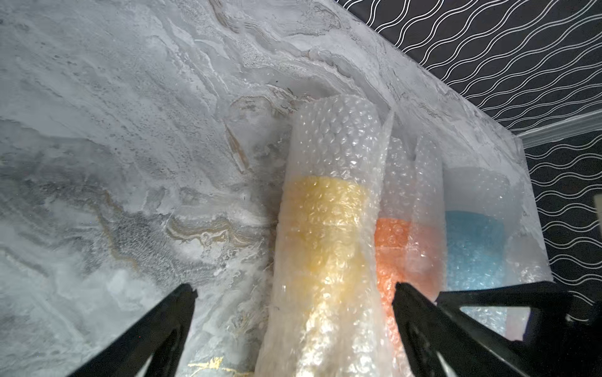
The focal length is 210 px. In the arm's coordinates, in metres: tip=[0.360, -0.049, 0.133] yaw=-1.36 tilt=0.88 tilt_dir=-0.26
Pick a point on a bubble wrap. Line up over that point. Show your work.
Bubble wrap: pixel (324, 334)
Where the gripper would land: (235, 273)
Gap right in the image: about 0.048 m
Gap up in the image: about -0.034 m
Image right, in the arm's axes = (cos(yaw), sin(yaw)) = (cos(-1.36), sin(-1.36)) = (0.209, -0.978)
Image up, in the arm's axes = (-sin(yaw), cos(yaw)) = (0.978, 0.209)
Move = gap right * image right + gap up * image up = 0.048 * (0.209, -0.978) + (-0.034) * (0.978, 0.209) = (-0.023, -0.054) m
Target = tip + move = (0.360, -0.049) + (-0.023, -0.054) = (0.337, -0.103) m
Length of the move = sqrt((-0.023)^2 + (-0.054)^2) = 0.059 m
Lined up before moving (within 0.02 m)? 0.059 >= 0.02, so no
